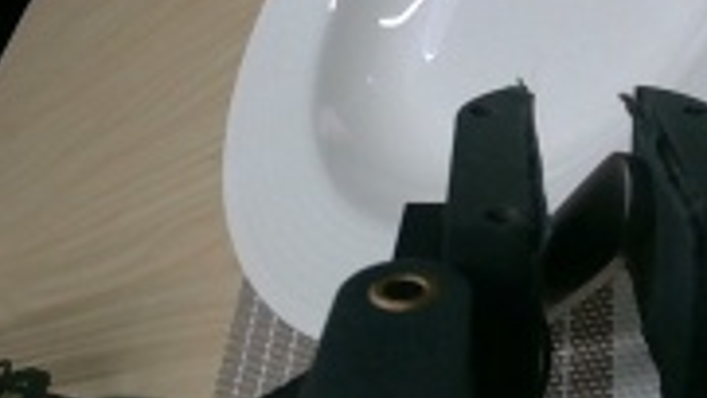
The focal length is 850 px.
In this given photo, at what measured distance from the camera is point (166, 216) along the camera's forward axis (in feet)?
1.239

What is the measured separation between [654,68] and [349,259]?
0.085 m

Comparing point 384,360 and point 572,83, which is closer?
point 384,360

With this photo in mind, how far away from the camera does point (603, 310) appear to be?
0.597ft

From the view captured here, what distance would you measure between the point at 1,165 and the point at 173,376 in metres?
0.355

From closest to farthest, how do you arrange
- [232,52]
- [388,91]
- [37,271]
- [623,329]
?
1. [623,329]
2. [388,91]
3. [232,52]
4. [37,271]

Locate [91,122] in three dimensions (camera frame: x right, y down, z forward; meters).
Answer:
(-0.146, -0.045, 0.512)

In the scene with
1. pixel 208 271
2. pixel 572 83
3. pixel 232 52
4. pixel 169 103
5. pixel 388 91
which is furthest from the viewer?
pixel 169 103

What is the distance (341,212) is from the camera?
22.2 cm

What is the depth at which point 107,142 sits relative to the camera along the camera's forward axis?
18.78 inches

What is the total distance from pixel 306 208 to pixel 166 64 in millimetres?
259

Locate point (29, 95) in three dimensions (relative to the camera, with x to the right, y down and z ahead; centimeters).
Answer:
(-22.9, -7.7, 65.1)

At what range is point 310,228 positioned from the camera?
22.4 cm

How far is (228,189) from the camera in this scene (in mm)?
257

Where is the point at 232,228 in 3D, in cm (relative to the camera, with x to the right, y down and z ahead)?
(-3.2, 0.7, 24.5)

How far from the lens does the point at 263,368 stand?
0.272 metres

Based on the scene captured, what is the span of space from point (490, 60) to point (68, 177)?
0.324m

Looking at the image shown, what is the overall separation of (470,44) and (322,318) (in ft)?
0.327

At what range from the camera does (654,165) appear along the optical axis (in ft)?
0.287

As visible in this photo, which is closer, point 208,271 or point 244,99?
point 244,99

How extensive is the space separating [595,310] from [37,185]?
1.401 ft

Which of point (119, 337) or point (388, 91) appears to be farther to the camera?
point (119, 337)

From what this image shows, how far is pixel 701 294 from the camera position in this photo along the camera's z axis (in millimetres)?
74
